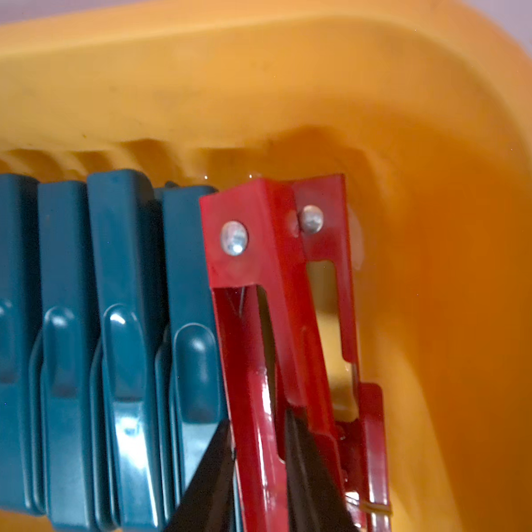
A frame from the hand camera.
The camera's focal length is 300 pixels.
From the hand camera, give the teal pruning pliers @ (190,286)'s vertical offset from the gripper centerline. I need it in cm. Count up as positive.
3.2
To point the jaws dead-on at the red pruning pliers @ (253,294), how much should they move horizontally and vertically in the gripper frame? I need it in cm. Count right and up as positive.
[-0.6, 3.5]
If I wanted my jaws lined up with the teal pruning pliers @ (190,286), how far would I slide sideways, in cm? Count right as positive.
-2.9
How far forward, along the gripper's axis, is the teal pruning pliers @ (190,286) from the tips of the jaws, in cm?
3.3
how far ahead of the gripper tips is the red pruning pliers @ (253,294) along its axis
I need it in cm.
2.3
